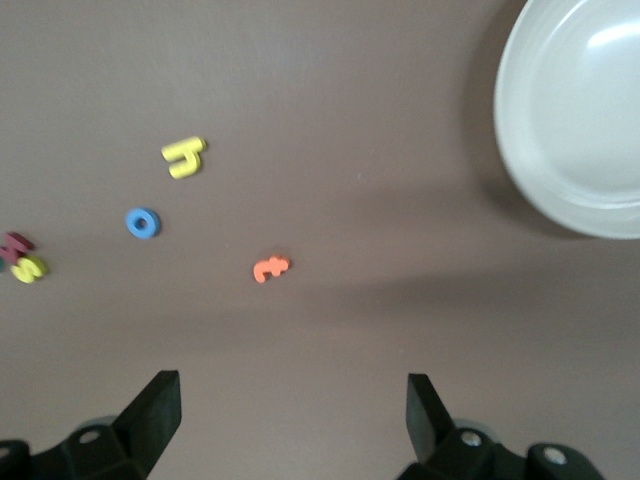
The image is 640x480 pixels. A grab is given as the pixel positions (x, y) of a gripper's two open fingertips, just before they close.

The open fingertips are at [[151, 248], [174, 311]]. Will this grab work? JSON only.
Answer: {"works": false, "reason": "misses"}

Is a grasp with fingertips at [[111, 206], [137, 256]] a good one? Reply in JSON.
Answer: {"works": false, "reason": "misses"}

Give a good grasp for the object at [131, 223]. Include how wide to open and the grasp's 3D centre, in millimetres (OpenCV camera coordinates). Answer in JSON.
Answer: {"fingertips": [[132, 196], [160, 246]], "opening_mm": 47, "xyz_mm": [-148, -17, 325]}

